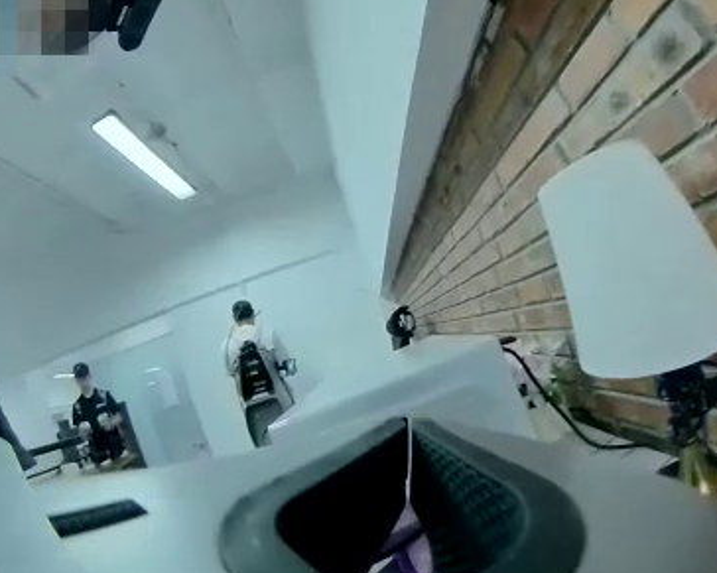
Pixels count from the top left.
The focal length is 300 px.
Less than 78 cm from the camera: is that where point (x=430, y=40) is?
Yes
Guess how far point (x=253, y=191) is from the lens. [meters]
3.421 m
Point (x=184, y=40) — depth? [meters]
1.454 m
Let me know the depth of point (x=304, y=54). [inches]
71.1 in
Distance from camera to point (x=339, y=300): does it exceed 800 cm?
No
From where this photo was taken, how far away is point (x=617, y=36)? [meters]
0.180 m
